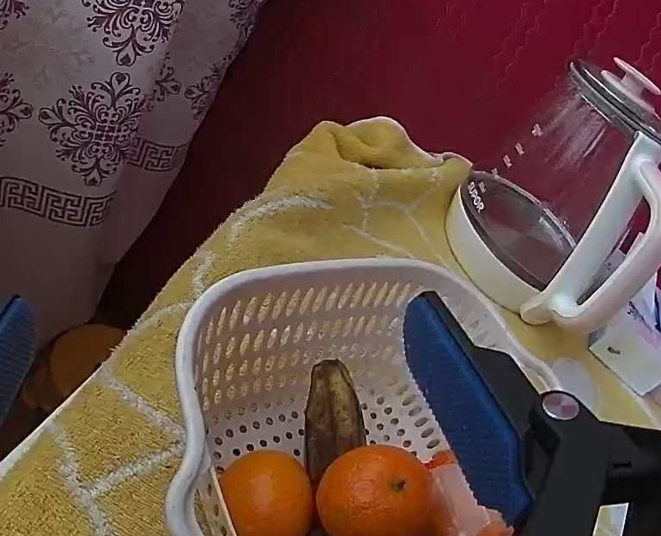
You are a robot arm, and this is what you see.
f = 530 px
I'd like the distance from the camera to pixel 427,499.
6.9 inches
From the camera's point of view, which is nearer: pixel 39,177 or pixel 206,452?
pixel 206,452
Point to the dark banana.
334,420
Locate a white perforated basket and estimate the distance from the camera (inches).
289,300, 8.7 inches
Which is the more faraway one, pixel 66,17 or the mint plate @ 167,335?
not in this picture
